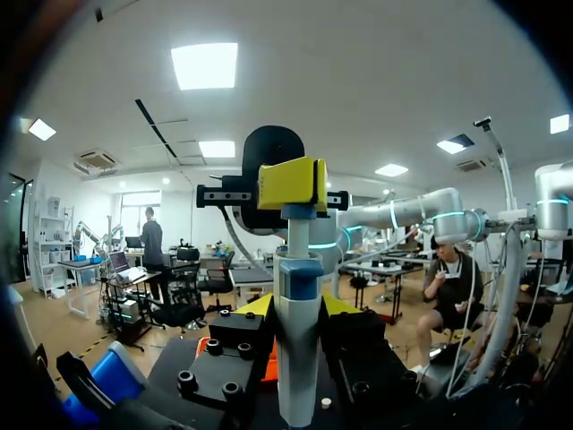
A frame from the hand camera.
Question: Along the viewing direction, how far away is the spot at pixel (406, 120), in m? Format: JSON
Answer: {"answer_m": 2.00}

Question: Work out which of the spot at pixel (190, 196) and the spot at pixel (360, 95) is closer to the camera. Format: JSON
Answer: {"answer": "spot at pixel (360, 95)"}

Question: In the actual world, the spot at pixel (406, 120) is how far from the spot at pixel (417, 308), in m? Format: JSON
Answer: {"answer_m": 2.79}

